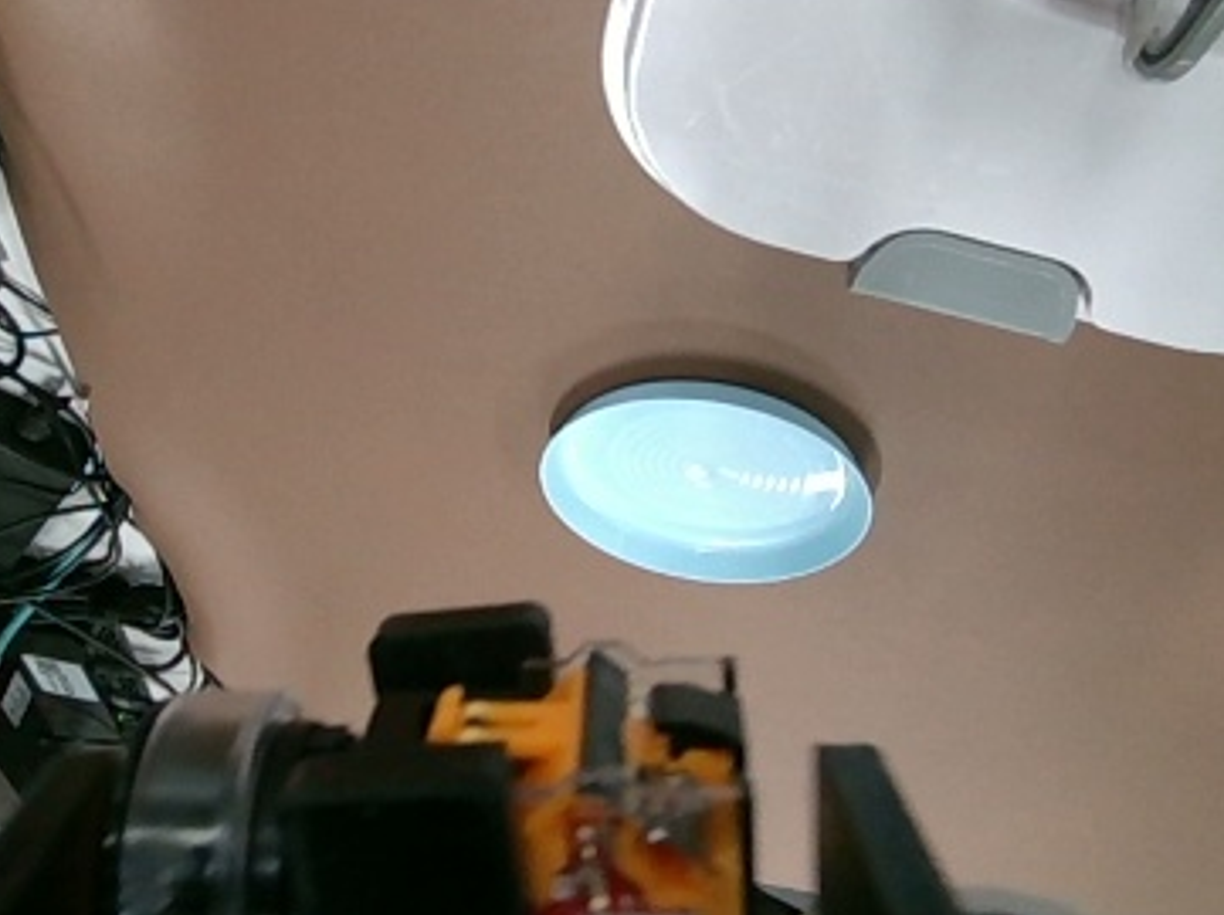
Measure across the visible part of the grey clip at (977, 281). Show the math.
True size: about 6.4 cm
Endpoints: (866, 254), (1086, 309)
Apparent size = sqrt((1086 - 866)^2 + (309 - 254)^2) = 227 px
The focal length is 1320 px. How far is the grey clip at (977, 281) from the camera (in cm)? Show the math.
Distance from the camera = focal length * true size / apparent size = 1320 * 6.4 / 227 = 37.2 cm
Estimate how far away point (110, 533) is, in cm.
93.2
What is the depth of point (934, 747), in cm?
95.5
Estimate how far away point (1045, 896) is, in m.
1.128
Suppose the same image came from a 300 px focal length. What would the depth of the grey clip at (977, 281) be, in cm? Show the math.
Distance from the camera = focal length * true size / apparent size = 300 * 6.4 / 227 = 8.5 cm
